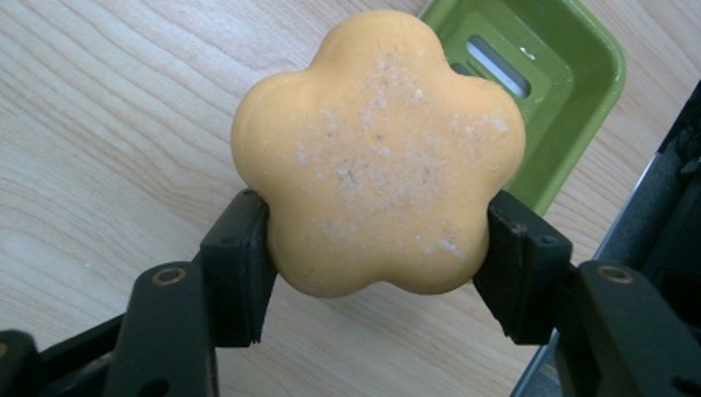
What width must the gripper clear to close on the orange flower-shaped soap near x=376, y=156, in mm? Return JSON. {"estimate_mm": 59}
Camera-to-orange flower-shaped soap near x=376, y=156 range, in mm? Return JSON. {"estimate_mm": 70}
what depth is the green soap dish near x=571, y=106 at
Report lengths in mm. Return JSON. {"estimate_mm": 170}
Kindly provide the distance between the orange flower-shaped soap near x=376, y=156 and the green soap dish near x=571, y=106. Report lengths in mm. Return JSON. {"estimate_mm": 146}
